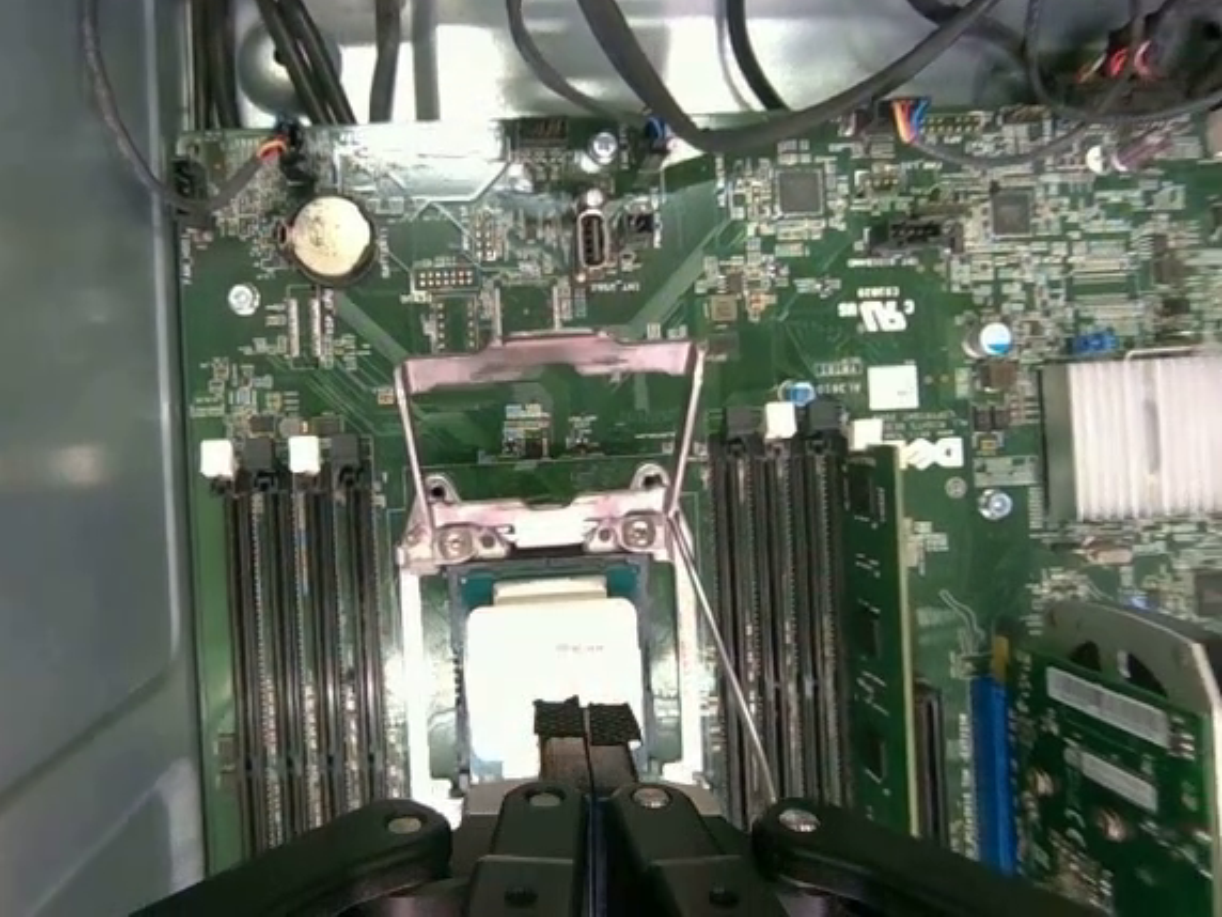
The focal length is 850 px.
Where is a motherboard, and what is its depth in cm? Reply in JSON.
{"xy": [864, 302], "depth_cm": 22.6}
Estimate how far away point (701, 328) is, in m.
0.224
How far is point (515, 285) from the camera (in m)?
0.221
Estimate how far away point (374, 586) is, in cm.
21.7
